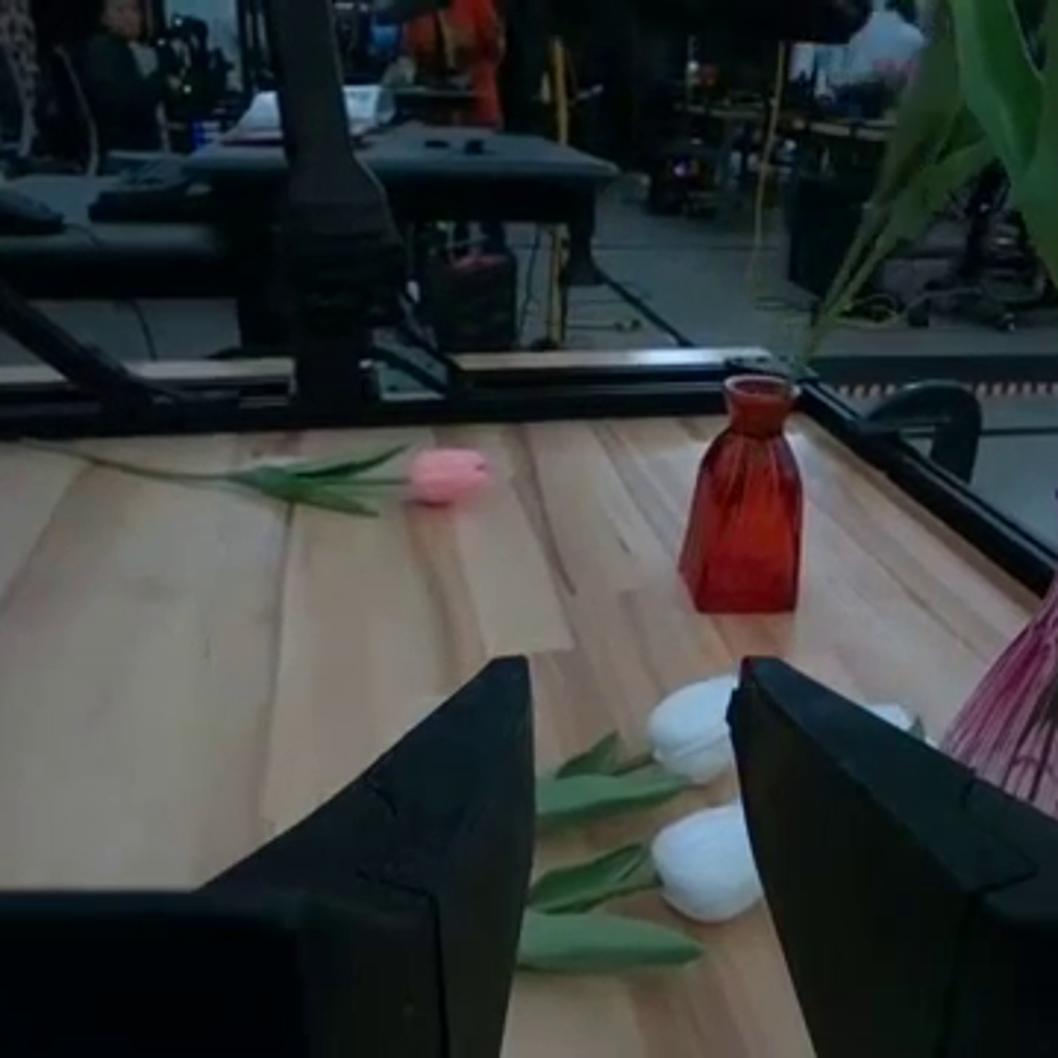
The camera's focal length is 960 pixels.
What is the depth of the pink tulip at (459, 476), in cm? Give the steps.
Actual size ≈ 4.9 cm
Edge pixels: (409, 476), (489, 476)
Size in pixels = 489 - 409 = 80 px
Distance from the camera = focal length × actual size / size in pixels = 960 × 4.9 / 80 = 58.8 cm
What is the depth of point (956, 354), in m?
3.573
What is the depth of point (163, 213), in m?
1.038
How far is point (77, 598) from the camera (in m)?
0.467
